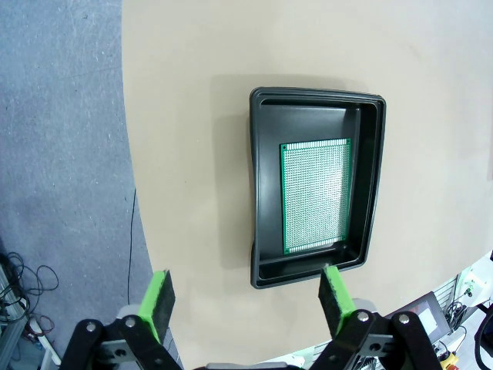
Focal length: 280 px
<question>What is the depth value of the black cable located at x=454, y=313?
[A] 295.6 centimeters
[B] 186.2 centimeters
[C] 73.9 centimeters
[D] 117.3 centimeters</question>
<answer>C</answer>
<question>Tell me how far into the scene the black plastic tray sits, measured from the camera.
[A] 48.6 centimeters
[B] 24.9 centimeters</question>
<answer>B</answer>
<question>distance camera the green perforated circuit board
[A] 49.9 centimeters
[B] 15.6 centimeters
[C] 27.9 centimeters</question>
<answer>C</answer>
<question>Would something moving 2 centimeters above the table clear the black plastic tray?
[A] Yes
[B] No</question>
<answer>B</answer>
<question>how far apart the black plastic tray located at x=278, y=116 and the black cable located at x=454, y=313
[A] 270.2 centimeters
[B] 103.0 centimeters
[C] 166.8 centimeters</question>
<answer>B</answer>
